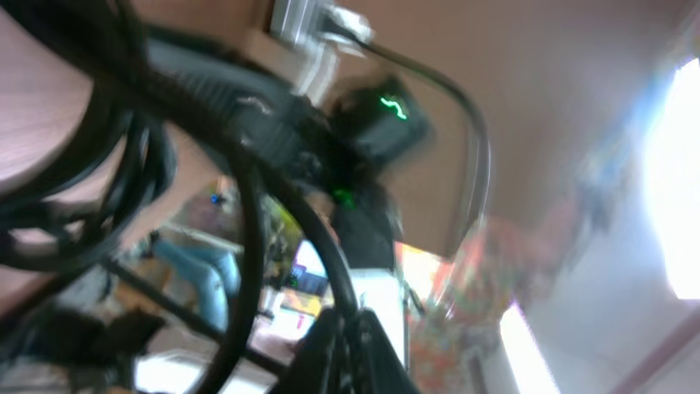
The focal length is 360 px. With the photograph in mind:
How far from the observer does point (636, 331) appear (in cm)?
222.6

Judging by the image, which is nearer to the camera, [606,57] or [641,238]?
[606,57]

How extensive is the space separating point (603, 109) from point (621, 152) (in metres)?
1.79

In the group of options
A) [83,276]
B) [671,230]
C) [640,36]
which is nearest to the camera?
[83,276]

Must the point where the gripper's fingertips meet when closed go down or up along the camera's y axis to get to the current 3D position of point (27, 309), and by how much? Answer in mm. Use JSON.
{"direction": "down", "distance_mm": 99}

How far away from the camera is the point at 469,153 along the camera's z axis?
0.80 m

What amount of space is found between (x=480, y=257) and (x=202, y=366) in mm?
2417

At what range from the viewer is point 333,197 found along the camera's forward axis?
0.29 m

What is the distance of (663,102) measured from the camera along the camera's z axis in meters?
1.98

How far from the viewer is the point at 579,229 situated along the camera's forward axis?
92.49 inches

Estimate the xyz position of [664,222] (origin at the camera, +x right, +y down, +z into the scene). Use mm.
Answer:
(1601, 126, 1790)

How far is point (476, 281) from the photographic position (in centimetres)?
264.0

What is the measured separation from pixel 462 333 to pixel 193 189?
2683 mm

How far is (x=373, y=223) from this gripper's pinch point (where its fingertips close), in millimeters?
192

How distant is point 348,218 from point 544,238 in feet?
8.26

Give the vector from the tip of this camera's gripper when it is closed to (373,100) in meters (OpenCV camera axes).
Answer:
(0.019, -0.110, 0.180)

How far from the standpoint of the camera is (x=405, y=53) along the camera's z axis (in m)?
0.72

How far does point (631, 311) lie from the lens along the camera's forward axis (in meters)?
2.29

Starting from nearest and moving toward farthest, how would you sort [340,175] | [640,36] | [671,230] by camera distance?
1. [340,175]
2. [640,36]
3. [671,230]

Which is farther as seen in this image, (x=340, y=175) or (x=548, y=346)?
(x=548, y=346)

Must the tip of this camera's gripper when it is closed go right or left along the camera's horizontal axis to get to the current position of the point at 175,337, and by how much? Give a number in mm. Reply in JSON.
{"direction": "left", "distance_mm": 214}

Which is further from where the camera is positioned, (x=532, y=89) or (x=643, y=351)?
(x=643, y=351)

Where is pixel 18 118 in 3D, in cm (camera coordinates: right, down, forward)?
(-30.9, -7.4, 32.6)

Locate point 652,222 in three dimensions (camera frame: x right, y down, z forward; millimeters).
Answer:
(1904, 155, 2214)

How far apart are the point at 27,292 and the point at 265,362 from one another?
296 mm

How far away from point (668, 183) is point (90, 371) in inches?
97.95

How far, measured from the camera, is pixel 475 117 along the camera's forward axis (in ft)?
2.51
